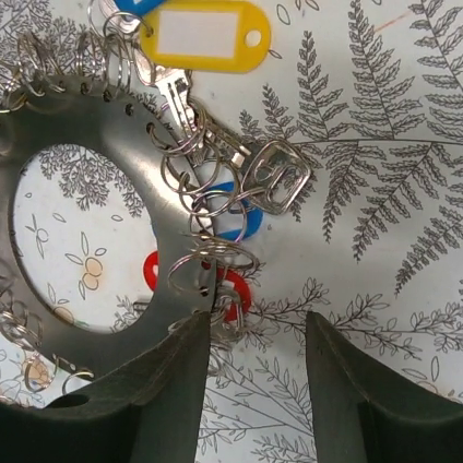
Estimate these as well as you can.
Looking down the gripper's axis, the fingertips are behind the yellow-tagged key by 7.3 cm.
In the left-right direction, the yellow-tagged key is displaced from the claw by 1.1 cm to the left.
